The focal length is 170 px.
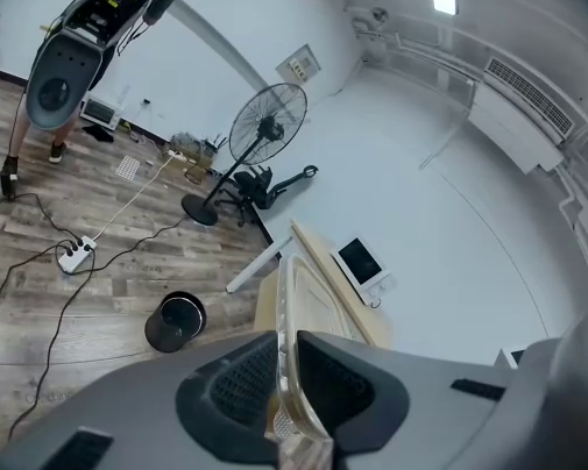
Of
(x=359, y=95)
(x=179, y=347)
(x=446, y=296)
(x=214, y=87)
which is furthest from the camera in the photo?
(x=359, y=95)

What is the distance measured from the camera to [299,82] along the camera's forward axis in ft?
6.916

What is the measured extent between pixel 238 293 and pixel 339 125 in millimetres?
2526

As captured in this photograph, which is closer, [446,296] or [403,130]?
[446,296]

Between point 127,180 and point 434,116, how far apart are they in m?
3.382

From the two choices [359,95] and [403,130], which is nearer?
[403,130]

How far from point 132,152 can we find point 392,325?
125.68 inches

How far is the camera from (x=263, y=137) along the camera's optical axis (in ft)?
4.794

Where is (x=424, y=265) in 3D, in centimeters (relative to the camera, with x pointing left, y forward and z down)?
(-132.1, 156.2, 29.7)

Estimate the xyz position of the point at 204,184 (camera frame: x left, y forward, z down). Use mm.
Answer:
(1174, 2157, -680)

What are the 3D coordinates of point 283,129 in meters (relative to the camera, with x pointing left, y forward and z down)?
(0.084, 1.411, -0.906)

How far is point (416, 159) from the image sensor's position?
1.773 m

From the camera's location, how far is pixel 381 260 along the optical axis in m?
1.064

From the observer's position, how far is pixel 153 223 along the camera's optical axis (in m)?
1.108

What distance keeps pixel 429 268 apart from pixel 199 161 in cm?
295.8

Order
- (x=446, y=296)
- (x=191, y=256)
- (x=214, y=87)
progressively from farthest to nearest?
(x=214, y=87)
(x=446, y=296)
(x=191, y=256)

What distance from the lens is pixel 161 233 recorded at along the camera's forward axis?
3.683 ft

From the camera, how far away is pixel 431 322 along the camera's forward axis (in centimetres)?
140.4

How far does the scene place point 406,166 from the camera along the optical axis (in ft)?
5.952

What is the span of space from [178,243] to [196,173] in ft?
4.274

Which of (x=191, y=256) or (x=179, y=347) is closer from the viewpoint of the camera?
(x=179, y=347)

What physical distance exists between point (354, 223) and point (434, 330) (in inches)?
56.17

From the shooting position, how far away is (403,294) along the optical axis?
1.601 m
